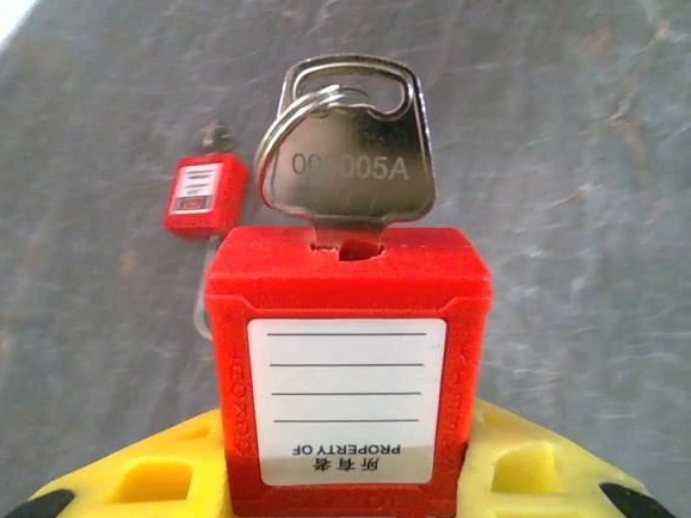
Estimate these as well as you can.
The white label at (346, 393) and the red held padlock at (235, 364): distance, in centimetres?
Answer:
1.6 centimetres
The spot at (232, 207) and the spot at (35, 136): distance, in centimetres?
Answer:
24.7 centimetres
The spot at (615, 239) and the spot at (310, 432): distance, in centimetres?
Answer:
16.9 centimetres
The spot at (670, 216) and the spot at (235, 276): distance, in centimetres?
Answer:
18.9 centimetres
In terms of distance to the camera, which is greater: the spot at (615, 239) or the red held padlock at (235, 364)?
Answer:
the spot at (615, 239)
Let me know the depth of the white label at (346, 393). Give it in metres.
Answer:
0.065 metres
